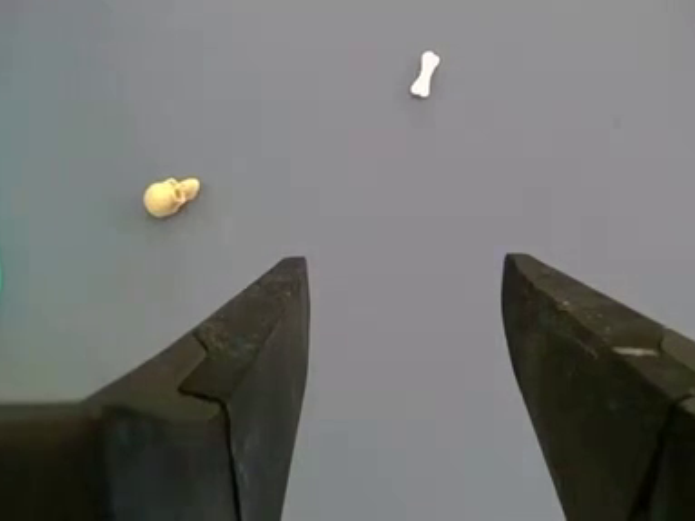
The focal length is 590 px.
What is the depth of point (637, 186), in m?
0.29
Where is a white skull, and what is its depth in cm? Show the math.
Pixel: (171, 195)
Endpoints: (143, 204), (200, 188)
Size in the image = √((200 - 143)² + (204 - 188)²) = 59 px
Physical size ≈ 2.6 cm
Depth = focal length × physical size / size in the image = 590 × 2.6 / 59 = 26.0 cm
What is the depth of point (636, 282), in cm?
27.1
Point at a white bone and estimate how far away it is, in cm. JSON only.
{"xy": [425, 77], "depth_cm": 29.6}
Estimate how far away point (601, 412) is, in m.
0.07
